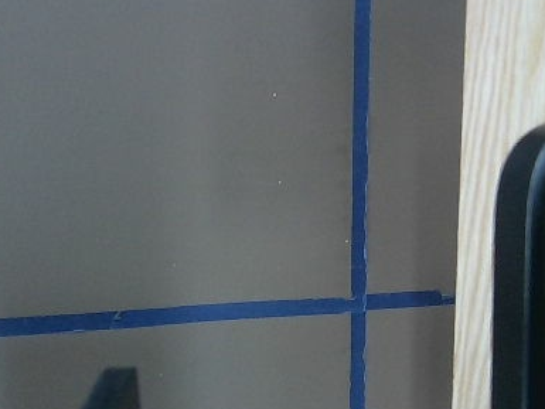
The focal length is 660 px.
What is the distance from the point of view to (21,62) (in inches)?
12.98

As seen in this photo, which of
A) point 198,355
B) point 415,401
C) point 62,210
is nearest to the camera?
point 62,210

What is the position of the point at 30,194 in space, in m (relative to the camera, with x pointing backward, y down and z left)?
(-0.335, -0.005, 0.121)

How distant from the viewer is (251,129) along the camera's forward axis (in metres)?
0.358

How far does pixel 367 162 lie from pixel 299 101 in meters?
0.052

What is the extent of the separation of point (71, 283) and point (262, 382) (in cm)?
11.8

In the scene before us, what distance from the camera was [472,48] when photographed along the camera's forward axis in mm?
231

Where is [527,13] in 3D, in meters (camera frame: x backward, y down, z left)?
(-0.204, -0.059, -0.078)

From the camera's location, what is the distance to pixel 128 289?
1.149 feet

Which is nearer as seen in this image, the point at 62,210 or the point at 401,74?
the point at 62,210

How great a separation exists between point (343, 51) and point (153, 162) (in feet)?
0.393

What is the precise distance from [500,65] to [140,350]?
0.771 ft

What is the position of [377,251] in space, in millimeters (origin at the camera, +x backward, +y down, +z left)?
(-380, 27, -60)

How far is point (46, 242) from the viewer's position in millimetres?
339

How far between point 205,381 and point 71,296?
8.6cm

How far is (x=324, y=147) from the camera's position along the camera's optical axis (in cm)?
36.8

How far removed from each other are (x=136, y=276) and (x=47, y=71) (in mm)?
113

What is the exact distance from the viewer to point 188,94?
1.146ft

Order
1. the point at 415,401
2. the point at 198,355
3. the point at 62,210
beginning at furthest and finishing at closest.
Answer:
the point at 415,401 → the point at 198,355 → the point at 62,210

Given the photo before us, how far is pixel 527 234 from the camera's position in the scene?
13.0cm

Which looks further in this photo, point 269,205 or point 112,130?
point 269,205

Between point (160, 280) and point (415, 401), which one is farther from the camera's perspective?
point (415, 401)

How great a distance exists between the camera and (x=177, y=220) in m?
0.353
